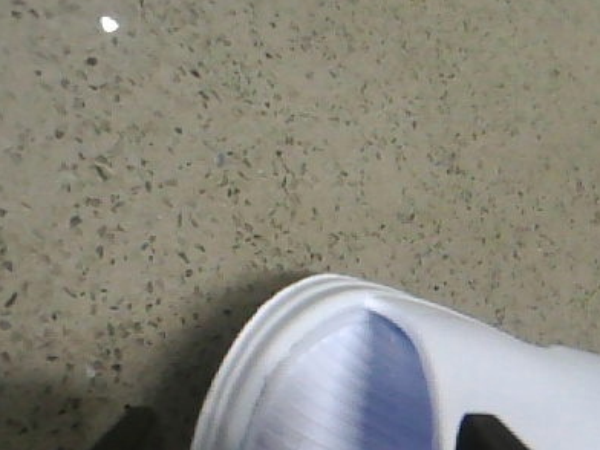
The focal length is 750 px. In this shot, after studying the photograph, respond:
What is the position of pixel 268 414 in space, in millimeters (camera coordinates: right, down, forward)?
(-7, 40, 158)

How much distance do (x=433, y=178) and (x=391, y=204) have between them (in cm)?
2.6

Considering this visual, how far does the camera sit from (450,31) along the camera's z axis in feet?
0.953

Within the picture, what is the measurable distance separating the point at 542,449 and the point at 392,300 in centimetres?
4.9

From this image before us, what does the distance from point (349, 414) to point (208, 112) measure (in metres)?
0.089

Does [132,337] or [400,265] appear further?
[400,265]

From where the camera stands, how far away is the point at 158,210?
18.6 cm

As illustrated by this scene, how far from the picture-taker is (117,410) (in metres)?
0.164

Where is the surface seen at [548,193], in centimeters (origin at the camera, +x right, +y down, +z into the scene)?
(9.8, -1.2, 29.8)

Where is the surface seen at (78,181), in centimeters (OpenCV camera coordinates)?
(-5.1, -1.0, 17.5)

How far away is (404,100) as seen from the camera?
0.260 metres

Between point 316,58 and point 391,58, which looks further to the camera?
point 391,58

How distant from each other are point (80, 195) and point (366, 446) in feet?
0.285

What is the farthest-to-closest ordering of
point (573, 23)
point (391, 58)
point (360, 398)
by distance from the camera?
point (573, 23)
point (391, 58)
point (360, 398)

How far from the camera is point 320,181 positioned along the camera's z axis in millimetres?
223

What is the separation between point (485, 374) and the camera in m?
0.178

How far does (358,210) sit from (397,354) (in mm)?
61

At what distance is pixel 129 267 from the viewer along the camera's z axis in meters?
0.176

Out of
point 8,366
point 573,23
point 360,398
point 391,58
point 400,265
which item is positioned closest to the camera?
point 8,366

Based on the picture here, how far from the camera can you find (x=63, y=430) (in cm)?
15.5

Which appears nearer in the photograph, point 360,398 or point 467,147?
point 360,398

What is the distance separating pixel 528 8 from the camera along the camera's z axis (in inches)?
13.13

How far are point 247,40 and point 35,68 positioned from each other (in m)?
0.066
